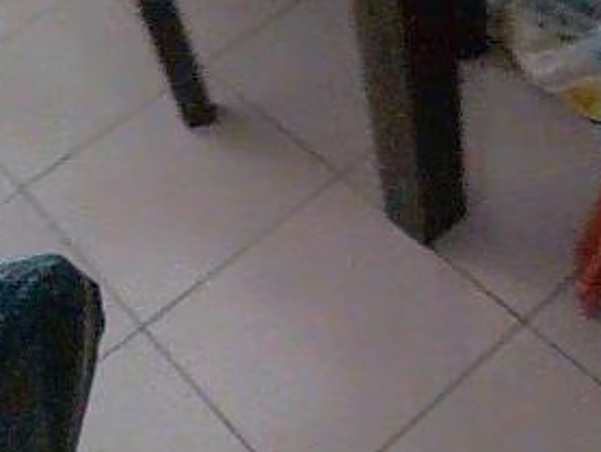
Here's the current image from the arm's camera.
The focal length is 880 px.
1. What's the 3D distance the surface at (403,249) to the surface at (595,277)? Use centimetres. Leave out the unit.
20.3
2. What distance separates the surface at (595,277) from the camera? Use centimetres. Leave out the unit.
78.0
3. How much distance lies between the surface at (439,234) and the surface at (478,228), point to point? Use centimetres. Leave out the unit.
4.1
